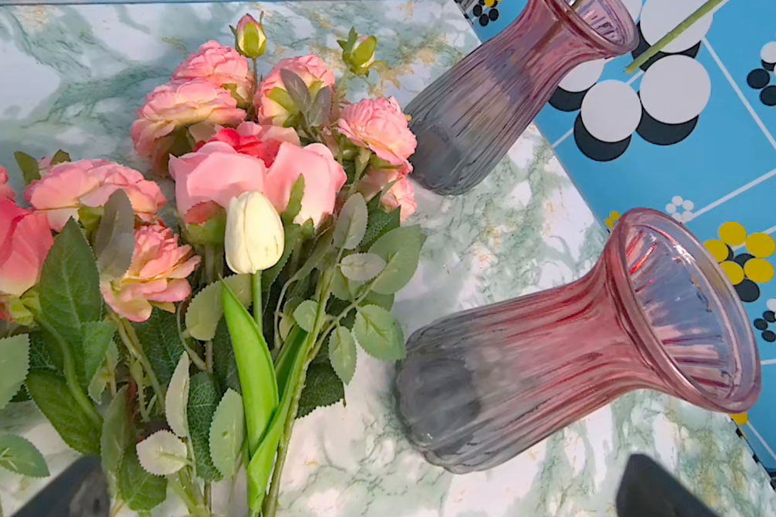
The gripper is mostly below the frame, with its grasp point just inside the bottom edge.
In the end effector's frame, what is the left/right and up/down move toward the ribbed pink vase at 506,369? right by 92 millimeters / down by 143 millimeters
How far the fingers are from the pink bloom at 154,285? 237 millimeters
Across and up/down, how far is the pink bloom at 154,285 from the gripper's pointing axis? left by 115 millimeters / down by 95 millimeters
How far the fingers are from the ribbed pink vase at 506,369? 240 millimeters
